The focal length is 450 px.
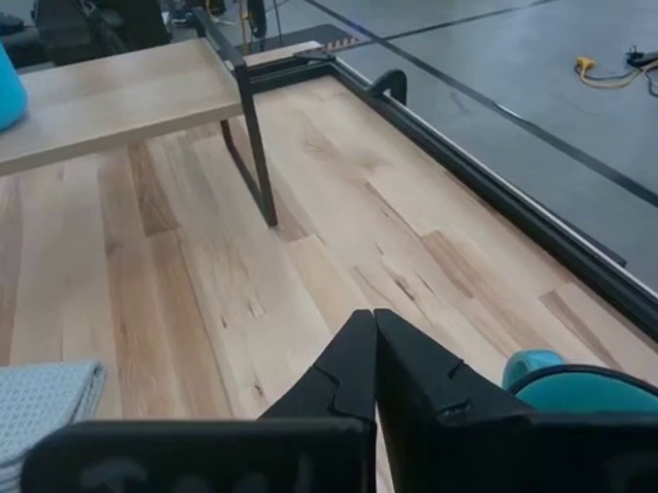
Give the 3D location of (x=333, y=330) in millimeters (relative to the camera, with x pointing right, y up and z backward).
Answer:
(4, -72, -381)

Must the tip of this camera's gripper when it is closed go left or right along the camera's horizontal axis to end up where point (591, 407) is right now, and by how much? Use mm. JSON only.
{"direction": "right", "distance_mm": 130}

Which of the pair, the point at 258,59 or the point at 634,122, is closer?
the point at 258,59

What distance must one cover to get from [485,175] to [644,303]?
20.8 centimetres

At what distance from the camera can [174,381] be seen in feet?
1.166

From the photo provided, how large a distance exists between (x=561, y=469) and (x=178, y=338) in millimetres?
386

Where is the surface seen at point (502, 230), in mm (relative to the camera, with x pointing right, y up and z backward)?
(178, 16, -458)

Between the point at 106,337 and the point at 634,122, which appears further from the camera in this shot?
the point at 634,122

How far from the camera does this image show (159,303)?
41.7 cm

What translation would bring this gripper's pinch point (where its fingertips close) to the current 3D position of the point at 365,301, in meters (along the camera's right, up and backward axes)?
(0.023, -0.031, -0.293)

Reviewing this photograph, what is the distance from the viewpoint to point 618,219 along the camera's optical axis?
5.559 feet

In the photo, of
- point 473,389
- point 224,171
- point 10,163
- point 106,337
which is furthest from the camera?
point 224,171

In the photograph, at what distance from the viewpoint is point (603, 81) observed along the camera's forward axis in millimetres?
2531

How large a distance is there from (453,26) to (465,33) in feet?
0.558

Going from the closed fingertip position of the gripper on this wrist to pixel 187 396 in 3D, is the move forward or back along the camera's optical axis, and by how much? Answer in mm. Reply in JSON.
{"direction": "forward", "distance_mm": 235}

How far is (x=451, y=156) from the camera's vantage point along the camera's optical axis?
1.778ft

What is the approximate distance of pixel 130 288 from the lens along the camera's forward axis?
1.424ft

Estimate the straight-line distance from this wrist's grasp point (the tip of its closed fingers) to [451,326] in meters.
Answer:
0.288

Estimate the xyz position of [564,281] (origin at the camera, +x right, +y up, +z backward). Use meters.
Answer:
(0.214, -0.032, -0.403)

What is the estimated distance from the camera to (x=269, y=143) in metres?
0.622

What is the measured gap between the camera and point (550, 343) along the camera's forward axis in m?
0.358

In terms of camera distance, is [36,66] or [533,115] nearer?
[36,66]

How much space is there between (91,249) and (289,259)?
222 mm

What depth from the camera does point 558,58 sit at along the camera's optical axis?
9.189ft

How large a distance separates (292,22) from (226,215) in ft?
11.700

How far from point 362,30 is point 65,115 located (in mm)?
3448

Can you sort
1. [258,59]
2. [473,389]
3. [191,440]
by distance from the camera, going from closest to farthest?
[191,440] < [473,389] < [258,59]
